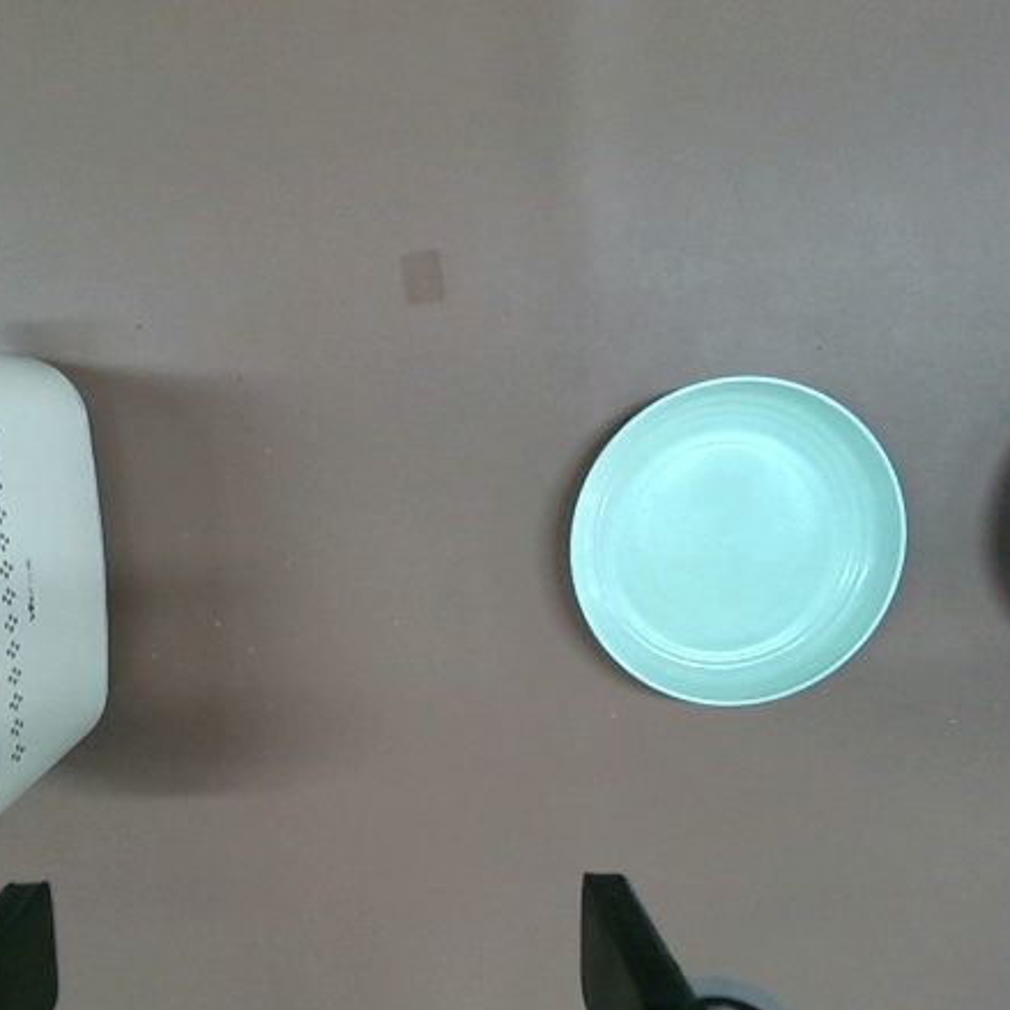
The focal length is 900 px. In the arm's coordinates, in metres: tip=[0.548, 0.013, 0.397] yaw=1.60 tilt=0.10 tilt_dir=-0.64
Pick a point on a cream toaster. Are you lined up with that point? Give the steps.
Cream toaster: at (33, 578)
Spot straight below the gripper: (401, 556)
Error right in the image ≈ -0.183 m
Error up in the image ≈ 0.009 m, after correcting for the viewing angle (in raw pixels, the point is below the landing spot)
Image right, in the arm's axes = (cos(yaw), sin(yaw)) = (cos(1.60), sin(1.60)) = (-0.029, 1.000)
Image up, in the arm's axes = (-sin(yaw), cos(yaw)) = (-1.000, -0.029)
Move = error right × image right + error up × image up = -0.183 × (-0.029, 1.000) + 0.009 × (-1.000, -0.029) = (-0.004, -0.183) m
Target = tip + move = (0.548, 0.013) + (-0.004, -0.183) = (0.544, -0.170) m
Distance to move = √((-0.004)² + (-0.183)²) = 0.183 m
Lined up (within 0.02 m)? 0.183 ≥ 0.02, so no
